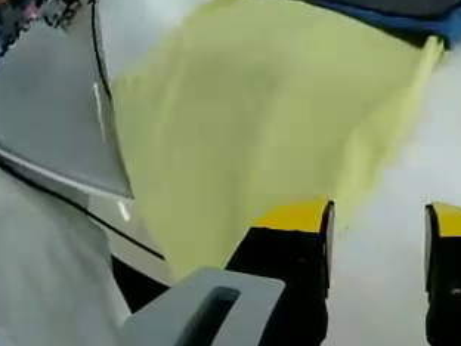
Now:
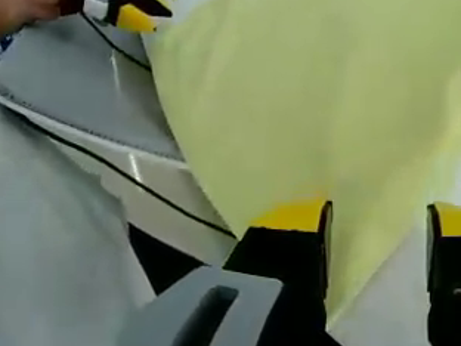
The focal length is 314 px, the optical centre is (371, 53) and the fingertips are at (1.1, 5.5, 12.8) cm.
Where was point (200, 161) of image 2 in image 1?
[146, 200]
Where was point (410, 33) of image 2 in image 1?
[325, 84]
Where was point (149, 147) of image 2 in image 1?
[106, 186]
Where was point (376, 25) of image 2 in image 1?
[297, 76]
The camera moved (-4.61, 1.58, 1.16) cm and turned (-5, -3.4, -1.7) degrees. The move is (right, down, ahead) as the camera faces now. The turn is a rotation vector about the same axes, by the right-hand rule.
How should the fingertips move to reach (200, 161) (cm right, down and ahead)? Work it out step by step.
In image 1: (146, 200)
Lens distortion: too large to triangulate
Depth by eye ≈ 18.2 cm
Right of the camera ≈ -11.6 cm
Down from the camera ≈ 7.4 cm
From the fingertips = (right, down, depth) − fingertips = (-11.6, 7.4, 18.2) − (1.1, 5.5, 12.8) = (-12.7, 1.9, 5.4) cm
Is that point where the fingertips would close? no
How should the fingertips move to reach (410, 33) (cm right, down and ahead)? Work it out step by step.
In image 1: (325, 84)
Lens distortion: small
Corrected for the turn = (325, 84) rotated by (5, 3.4, 1.7) degrees = (344, 55)
Shift in x = 344 − 410 = -66 px
Pixels from centre = 344 − 371 = -27 px
Depth = (focal length × move right − pixels from centre × move ahead) ÷ shift = (314 × (-4.61) − (-27) × 1.16) ÷ (-66) = (-1447.54 − (-31.32)) ÷ (-66) = -1416.22 ÷ (-66) = 21.5 cm
Right of the camera = (x − centre x) × depth ÷ focal length = (410 − 371) × 21.5 ÷ 314 = 2.7 cm
Down from the camera = (y − centre y) × depth ÷ focal length = (33 − 53) × 21.5 ÷ 314 = -1.4 cm
From the fingertips = (right, down, depth) − fingertips = (2.7, -1.4, 21.5) − (1.1, 5.5, 12.8) = (1.6, -6.9, 8.7) cm
Is that point where the fingertips would close? no
